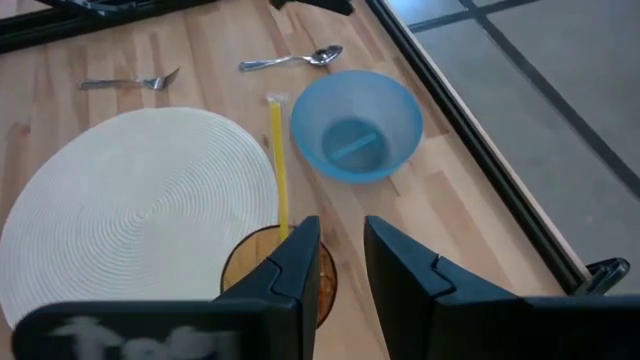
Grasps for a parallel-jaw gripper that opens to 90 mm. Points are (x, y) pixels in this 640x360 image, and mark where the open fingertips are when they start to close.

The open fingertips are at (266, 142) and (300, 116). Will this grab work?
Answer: No

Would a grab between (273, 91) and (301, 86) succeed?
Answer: No

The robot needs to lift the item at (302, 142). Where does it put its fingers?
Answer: [[288, 166], [323, 140]]

